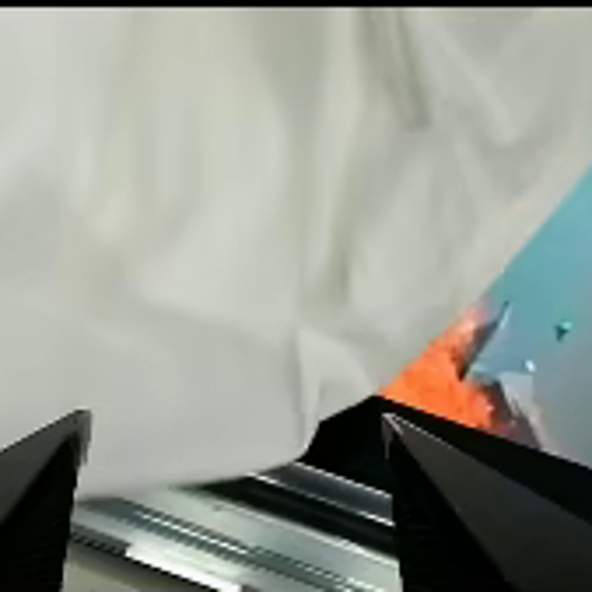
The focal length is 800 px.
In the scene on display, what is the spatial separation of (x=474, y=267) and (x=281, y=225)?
0.234ft

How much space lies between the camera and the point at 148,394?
0.309 m

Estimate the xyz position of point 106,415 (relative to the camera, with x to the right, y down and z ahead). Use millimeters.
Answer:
(-75, 47, 312)

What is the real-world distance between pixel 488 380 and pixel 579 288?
0.046 meters

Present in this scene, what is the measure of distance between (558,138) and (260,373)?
0.133 metres

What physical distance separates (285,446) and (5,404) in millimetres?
115

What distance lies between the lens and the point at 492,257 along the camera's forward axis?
298mm

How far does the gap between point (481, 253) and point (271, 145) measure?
8.5cm

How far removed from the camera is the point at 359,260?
0.971ft

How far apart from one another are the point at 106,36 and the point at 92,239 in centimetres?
7.4

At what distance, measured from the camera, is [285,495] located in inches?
13.01

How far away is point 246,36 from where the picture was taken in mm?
292

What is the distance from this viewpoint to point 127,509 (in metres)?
0.330

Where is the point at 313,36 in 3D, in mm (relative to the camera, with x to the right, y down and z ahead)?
(6, -90, 288)

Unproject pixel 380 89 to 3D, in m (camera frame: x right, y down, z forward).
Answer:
(0.029, -0.073, 0.291)

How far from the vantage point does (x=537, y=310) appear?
303mm

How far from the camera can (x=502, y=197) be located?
29.4 centimetres

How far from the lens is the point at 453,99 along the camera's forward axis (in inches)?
11.22
